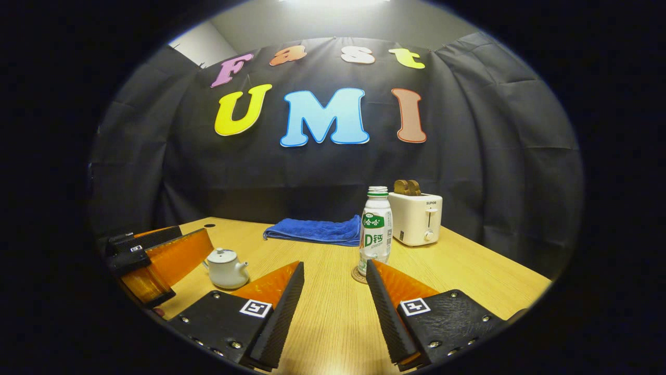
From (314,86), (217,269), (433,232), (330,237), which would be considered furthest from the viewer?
(314,86)

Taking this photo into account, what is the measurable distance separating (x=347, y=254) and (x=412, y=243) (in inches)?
7.61

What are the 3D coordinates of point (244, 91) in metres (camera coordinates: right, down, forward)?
(-0.486, -0.623, 0.644)

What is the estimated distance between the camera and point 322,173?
25.78 inches

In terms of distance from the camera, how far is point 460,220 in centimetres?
56.5

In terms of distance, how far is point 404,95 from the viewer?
0.598 metres

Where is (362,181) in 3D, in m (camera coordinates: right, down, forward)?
(0.116, -0.047, 0.650)

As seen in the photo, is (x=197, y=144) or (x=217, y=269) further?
(x=197, y=144)

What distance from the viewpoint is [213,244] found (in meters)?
0.415

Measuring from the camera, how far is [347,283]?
0.905 feet

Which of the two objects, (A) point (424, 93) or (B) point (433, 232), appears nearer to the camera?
(B) point (433, 232)

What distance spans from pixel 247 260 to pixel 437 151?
83.3 centimetres

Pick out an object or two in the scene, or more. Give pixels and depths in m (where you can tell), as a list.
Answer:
- water bottle [375, 233]
- round coaster [358, 276]: 0.299 m
- white toaster [415, 219]: 0.408 m
- white teapot [226, 269]: 0.202 m
- wooden table [468, 271]
- folded blue towel [315, 230]: 0.548 m

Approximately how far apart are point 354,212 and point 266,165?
445 mm

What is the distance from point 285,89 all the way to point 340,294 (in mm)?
898

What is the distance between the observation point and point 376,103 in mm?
612

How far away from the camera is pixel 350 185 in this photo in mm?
656

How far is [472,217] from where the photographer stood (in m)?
0.526
